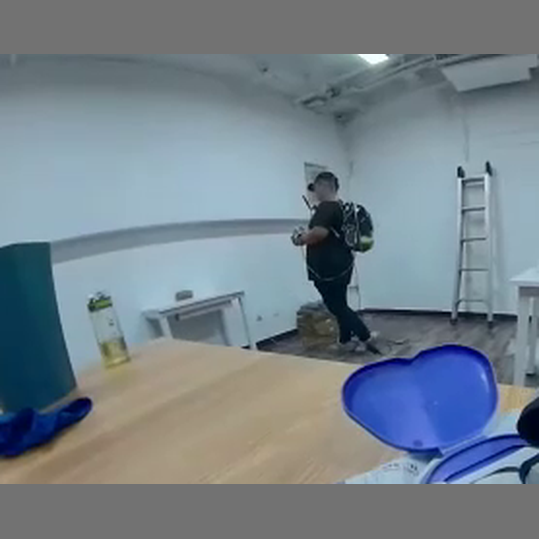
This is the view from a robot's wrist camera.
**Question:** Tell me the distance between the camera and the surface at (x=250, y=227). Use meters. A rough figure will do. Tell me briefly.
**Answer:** Somewhere near 3.5 metres.

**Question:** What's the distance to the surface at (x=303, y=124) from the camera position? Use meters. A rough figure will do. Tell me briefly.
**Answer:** 4.0 metres or so.

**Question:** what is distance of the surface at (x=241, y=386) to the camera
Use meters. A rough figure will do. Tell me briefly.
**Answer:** 0.4 metres from the camera.

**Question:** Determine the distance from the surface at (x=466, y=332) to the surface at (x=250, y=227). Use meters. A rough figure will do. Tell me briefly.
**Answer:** approx 2.6 metres

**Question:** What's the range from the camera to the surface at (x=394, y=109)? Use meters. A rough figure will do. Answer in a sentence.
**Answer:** That's 3.8 metres.

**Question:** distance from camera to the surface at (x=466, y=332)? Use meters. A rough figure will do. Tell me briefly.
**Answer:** 2.5 metres, roughly.

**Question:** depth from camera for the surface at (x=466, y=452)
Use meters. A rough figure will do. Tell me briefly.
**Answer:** Depth: 0.1 metres.

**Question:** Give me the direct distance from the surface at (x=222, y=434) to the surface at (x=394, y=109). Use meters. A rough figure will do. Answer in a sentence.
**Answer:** I get 4.6 metres.

